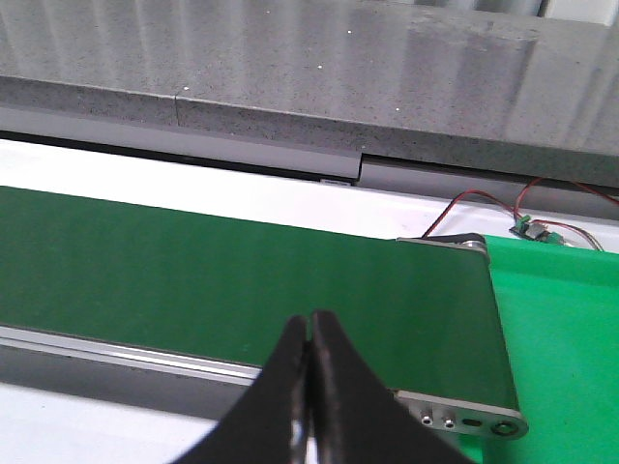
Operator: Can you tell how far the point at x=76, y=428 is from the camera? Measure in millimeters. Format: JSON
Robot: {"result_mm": 340}
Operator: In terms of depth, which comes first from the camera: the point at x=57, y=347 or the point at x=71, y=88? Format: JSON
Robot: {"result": "point at x=57, y=347"}
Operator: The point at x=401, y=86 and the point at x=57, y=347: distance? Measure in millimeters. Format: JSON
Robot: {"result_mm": 509}
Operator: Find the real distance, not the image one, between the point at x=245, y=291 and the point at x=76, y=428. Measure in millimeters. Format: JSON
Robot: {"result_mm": 151}
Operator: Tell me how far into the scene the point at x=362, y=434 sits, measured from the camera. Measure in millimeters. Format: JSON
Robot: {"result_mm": 66}
